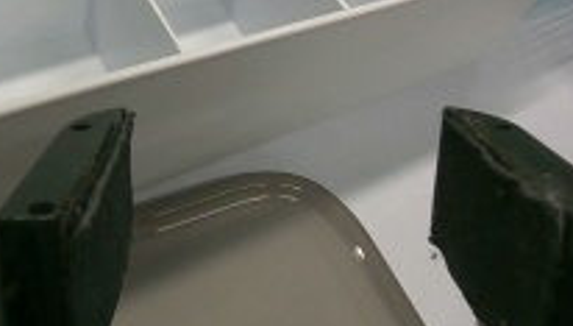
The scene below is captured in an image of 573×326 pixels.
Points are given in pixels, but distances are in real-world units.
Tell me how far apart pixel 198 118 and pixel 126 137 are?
0.257ft

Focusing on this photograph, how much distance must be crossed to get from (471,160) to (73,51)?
17.3cm

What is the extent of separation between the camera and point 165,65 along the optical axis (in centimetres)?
13.5

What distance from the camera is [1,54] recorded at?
0.21m

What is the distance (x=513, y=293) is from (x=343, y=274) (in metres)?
0.12

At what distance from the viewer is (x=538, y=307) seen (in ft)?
0.26

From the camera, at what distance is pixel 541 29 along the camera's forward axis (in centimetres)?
32.5

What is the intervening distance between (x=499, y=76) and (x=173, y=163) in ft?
0.57

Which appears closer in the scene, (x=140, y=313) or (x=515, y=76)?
(x=140, y=313)

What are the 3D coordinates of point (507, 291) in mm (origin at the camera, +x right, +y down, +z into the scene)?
(29, 17, 85)

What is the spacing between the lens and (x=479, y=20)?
0.751 ft

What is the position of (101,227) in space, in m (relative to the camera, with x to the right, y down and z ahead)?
(-0.025, 0.008, 0.080)

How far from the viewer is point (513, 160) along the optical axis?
8.5cm

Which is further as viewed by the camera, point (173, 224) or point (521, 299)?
point (173, 224)

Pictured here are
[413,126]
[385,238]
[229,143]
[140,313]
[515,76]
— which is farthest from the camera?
[515,76]

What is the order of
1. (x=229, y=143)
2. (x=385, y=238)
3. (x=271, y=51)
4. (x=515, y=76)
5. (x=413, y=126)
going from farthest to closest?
1. (x=515, y=76)
2. (x=413, y=126)
3. (x=385, y=238)
4. (x=229, y=143)
5. (x=271, y=51)

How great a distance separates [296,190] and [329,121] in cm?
4.0

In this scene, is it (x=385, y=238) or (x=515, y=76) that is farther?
(x=515, y=76)

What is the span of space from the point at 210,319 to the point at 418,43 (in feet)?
0.38

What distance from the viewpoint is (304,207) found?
0.21 m

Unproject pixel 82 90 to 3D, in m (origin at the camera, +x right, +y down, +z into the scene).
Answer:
(-0.044, -0.015, 0.125)

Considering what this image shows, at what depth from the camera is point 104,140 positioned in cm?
8.6

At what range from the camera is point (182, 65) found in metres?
0.14
